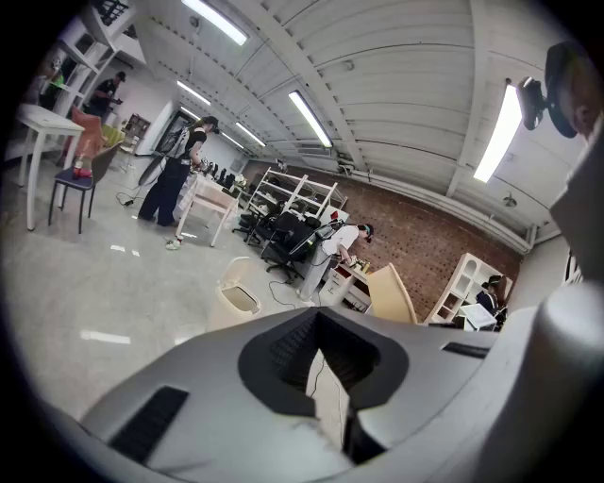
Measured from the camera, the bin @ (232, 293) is 32.4 in away.
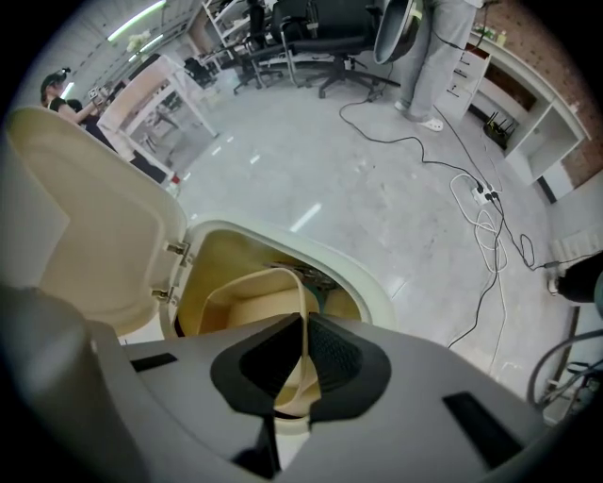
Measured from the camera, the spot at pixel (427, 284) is 15.6 in away.
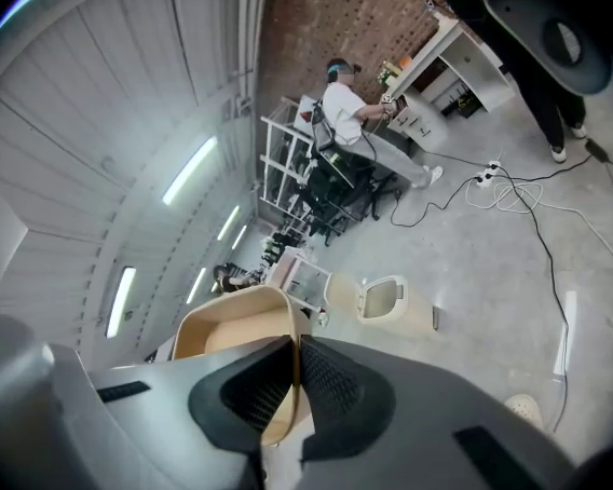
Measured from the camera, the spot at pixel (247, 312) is 6.0 in away.
